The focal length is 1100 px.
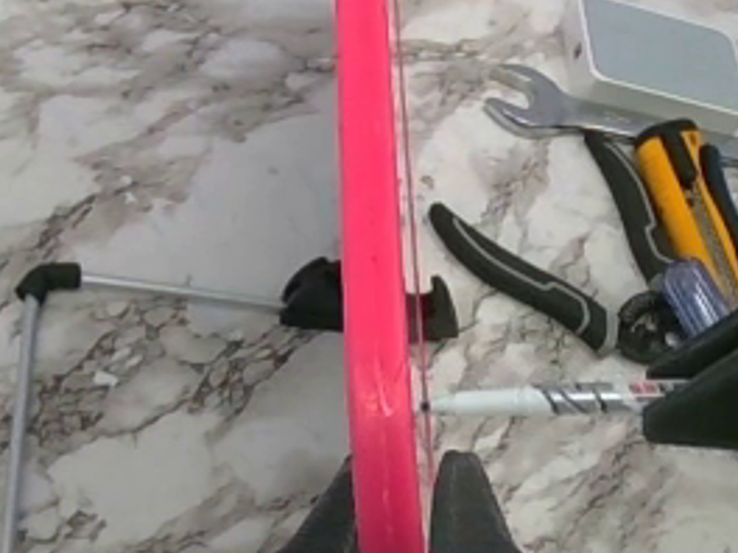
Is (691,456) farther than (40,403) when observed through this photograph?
Yes

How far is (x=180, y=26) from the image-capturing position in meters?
0.529

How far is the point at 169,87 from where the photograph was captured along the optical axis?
50.5 cm

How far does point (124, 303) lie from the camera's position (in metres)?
0.436

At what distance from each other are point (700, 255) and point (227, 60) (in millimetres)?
245

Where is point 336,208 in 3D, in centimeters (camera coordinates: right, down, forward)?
(-1.3, -3.0, 49.6)

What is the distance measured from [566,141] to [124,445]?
28.6 centimetres

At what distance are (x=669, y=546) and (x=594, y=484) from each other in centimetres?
4.1

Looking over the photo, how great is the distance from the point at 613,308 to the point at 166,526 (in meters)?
0.237

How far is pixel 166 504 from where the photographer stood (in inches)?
15.51

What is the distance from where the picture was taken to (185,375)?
426 millimetres

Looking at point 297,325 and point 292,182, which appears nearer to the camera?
point 297,325

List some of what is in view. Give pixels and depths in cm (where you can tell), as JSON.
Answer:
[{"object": "marker", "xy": [540, 400], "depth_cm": 33.1}, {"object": "wire stand", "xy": [18, 414]}, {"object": "small grey box", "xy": [658, 68], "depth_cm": 59.3}]

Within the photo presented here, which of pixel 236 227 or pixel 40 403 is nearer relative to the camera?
pixel 40 403

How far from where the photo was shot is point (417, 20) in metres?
0.587

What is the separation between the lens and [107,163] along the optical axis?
471 mm

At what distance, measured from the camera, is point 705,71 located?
604 mm

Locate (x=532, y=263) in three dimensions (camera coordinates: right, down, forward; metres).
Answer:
(0.078, -0.006, 0.514)
